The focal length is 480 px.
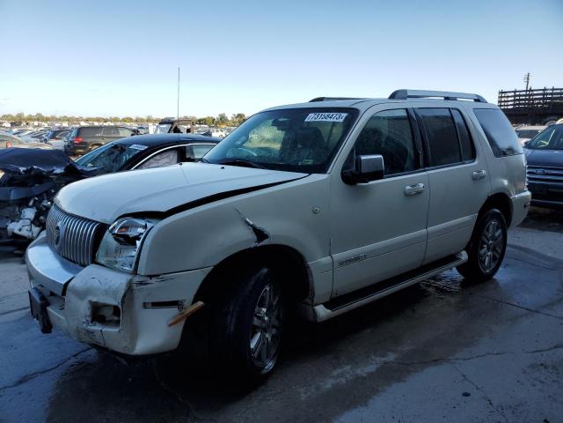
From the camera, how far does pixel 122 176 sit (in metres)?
3.61

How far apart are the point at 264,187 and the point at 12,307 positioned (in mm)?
3045

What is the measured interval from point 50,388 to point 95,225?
3.91 feet

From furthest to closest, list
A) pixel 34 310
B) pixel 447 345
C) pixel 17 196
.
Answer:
1. pixel 17 196
2. pixel 447 345
3. pixel 34 310

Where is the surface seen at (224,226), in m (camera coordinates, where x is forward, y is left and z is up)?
(2.81, 0.33, -0.08)

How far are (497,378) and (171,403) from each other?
2.19 m

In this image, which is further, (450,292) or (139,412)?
(450,292)

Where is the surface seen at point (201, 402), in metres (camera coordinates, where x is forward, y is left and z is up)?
(3.00, 0.50, -1.19)

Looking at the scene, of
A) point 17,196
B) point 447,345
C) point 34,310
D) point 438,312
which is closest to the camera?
point 34,310

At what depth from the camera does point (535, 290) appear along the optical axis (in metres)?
5.13

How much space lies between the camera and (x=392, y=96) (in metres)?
4.43

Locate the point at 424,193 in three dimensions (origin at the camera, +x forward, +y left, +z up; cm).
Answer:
(414, -123, 15)

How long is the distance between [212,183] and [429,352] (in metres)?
2.09

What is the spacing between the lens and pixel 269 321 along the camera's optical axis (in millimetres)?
3189

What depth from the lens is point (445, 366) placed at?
3.47 meters

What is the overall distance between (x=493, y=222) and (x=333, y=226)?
2557 millimetres

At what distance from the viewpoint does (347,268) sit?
354cm

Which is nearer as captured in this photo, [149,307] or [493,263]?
[149,307]

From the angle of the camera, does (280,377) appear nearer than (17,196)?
Yes

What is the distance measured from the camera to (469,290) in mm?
5133

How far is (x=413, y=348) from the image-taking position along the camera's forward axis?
12.3 feet

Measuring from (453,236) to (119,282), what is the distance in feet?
10.5

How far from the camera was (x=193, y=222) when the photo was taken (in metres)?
2.68
